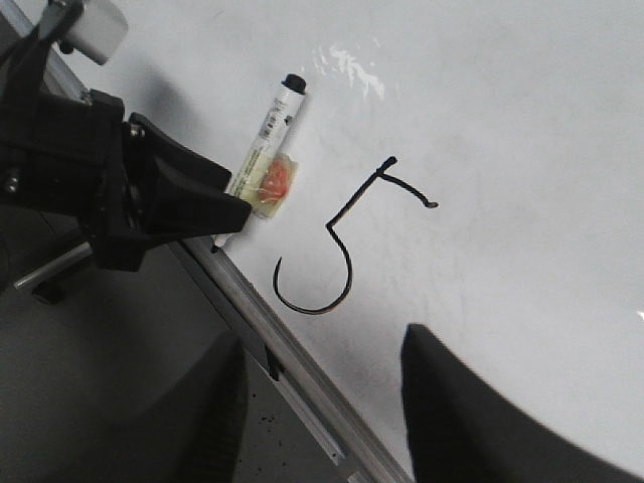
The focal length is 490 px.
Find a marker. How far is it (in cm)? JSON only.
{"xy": [280, 116], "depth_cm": 29.9}
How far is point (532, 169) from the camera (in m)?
0.25
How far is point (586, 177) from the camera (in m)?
0.24
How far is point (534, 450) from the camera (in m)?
0.07
